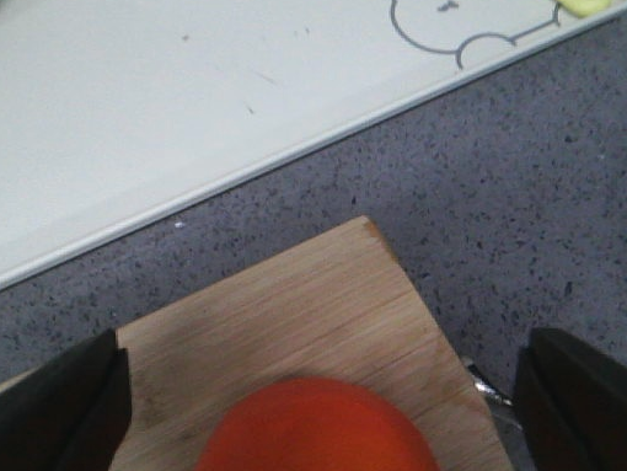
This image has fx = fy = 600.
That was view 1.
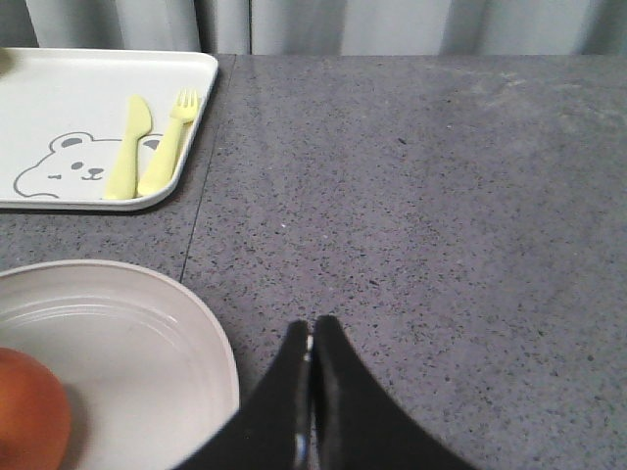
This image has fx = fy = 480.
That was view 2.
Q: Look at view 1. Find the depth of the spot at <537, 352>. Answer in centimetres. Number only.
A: 9.9
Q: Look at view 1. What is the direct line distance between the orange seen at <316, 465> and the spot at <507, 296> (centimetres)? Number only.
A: 12.1
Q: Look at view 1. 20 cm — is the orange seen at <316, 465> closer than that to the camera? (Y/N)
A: Y
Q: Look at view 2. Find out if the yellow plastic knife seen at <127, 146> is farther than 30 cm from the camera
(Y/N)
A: Y
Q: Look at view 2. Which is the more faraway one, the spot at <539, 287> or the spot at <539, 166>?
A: spot at <539, 166>
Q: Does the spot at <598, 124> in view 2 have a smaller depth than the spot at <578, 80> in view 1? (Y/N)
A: N
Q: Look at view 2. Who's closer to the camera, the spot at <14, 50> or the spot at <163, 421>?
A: spot at <163, 421>
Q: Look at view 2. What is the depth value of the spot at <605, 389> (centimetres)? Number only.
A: 25.7
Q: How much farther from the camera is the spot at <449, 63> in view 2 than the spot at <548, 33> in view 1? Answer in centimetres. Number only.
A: 30.2
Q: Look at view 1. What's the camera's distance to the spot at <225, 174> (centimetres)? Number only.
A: 23.2
